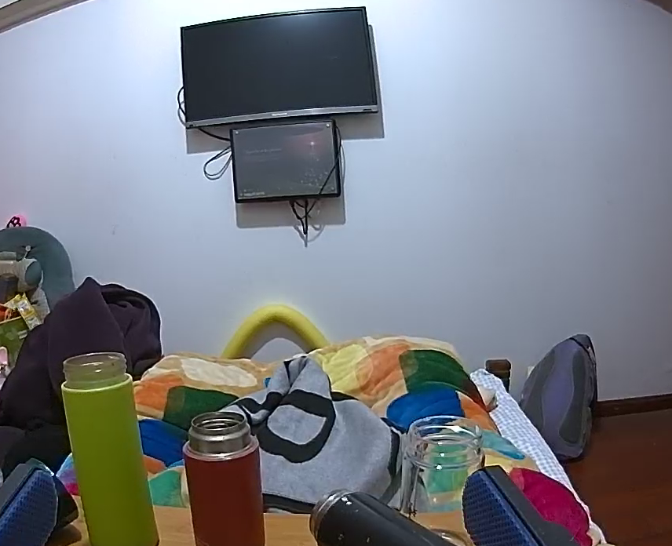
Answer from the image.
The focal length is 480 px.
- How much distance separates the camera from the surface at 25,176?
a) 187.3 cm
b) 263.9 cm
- a
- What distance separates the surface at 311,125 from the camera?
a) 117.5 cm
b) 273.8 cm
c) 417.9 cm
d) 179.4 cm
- d
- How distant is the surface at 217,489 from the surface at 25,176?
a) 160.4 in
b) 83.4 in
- b
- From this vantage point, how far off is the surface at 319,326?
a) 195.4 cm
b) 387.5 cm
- a
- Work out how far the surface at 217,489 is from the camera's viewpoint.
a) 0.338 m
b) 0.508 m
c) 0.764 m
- a
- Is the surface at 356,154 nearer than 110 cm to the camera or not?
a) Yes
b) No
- b
